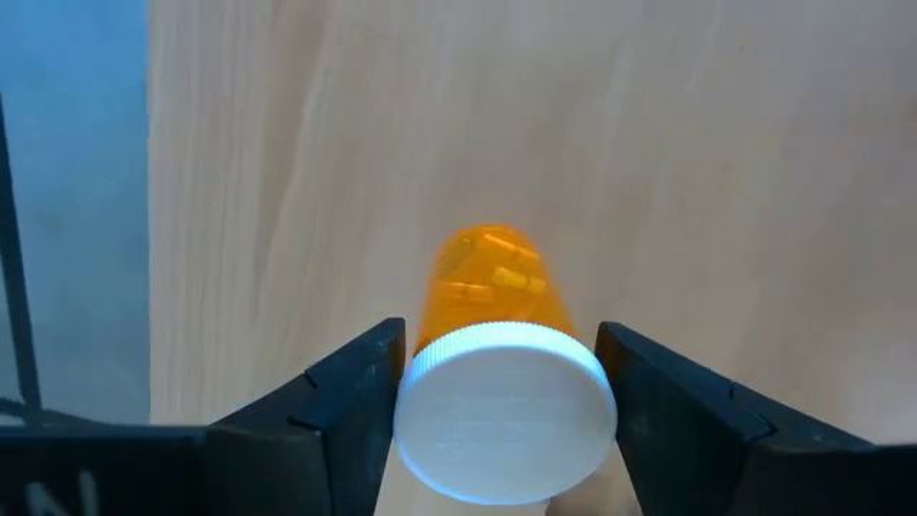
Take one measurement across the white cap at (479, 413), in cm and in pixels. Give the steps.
Actual size ≈ 4.2 cm
Endpoints: (396, 413), (615, 413)
Size in pixels = 615 − 396 = 219 px
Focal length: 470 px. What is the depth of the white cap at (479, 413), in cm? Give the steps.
Depth = focal length × actual size / size in pixels = 470 × 4.2 / 219 = 9.0 cm
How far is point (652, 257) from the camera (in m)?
0.33
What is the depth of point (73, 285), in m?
1.35
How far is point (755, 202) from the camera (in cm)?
30.8
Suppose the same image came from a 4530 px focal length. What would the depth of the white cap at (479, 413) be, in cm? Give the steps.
Depth = focal length × actual size / size in pixels = 4530 × 4.2 / 219 = 86.9 cm
